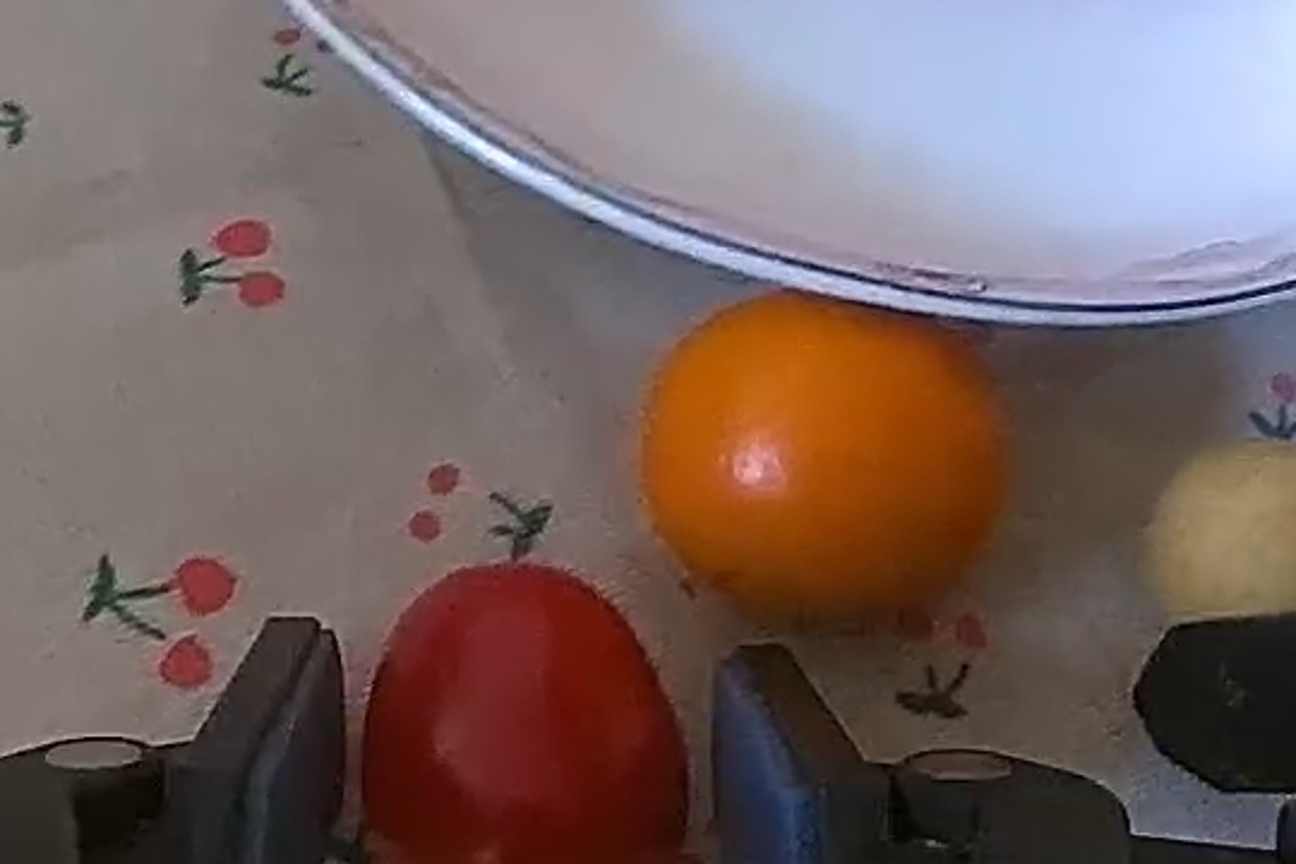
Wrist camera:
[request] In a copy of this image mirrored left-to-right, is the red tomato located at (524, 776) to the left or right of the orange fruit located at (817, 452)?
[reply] right
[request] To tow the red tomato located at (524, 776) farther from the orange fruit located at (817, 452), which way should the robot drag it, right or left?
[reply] left
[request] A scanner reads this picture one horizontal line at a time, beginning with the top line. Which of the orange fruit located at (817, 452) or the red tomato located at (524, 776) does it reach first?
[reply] the orange fruit
